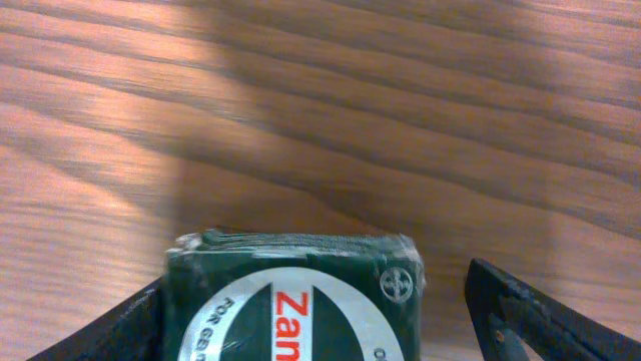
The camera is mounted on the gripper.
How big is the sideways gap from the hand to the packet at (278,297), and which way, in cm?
left 0.9cm
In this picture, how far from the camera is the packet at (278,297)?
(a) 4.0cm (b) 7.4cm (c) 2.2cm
b
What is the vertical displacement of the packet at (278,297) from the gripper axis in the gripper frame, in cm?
up 1.6cm
